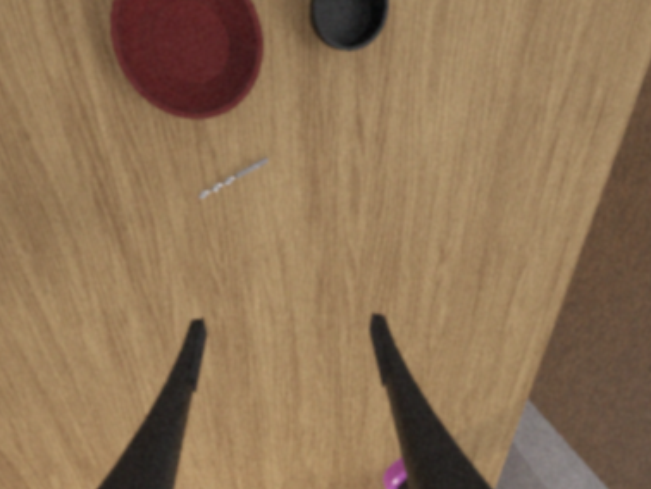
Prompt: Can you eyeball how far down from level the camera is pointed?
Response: 59°.

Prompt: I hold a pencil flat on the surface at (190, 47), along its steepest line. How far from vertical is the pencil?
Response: 90°.

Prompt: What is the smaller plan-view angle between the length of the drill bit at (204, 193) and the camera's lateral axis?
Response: 24°.

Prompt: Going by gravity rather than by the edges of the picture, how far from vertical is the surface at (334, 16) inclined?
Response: 90°.

